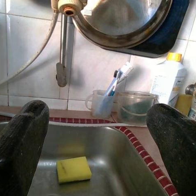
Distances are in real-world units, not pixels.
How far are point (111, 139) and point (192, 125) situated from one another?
0.437 meters

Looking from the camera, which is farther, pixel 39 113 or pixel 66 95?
pixel 66 95

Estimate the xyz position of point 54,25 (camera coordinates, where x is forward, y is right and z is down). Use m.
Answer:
(0.365, -0.098, -0.163)

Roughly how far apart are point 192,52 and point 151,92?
0.210 meters

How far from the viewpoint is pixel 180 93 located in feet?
2.036

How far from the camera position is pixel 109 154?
20.04 inches

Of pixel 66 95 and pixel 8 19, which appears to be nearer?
pixel 8 19

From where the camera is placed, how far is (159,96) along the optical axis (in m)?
0.517

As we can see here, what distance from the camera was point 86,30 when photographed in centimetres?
45.4

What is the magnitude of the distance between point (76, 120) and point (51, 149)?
0.119m

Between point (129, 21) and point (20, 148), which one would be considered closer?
point (20, 148)

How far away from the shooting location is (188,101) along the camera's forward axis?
59.9 cm

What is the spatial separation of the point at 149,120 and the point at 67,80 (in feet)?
1.458

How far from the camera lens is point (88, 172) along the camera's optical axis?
1.559 feet

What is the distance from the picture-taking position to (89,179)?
478mm

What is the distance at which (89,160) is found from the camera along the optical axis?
529mm

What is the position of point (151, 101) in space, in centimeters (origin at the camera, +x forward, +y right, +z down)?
(49.5, 15.6, 1.0)
